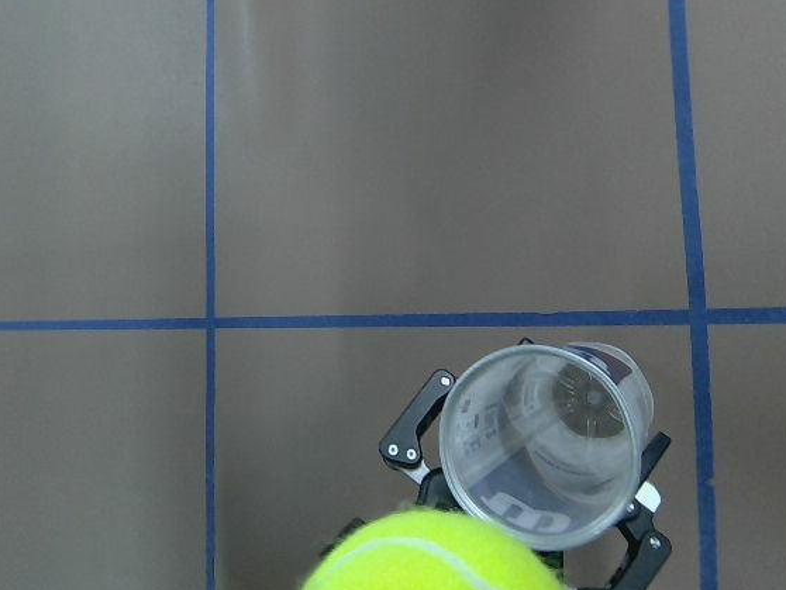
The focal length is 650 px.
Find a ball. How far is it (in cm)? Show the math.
Pixel: (416, 562)
Edges: (320, 563), (543, 563)
Apparent size = 543 − 320 = 223 px
Physical size ≈ 6.1 cm
Distance from the camera = focal length × physical size ÷ apparent size = 650 × 6.1 ÷ 223 = 17.8 cm
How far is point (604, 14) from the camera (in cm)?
44.9
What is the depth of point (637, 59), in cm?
43.7
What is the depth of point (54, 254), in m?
0.688
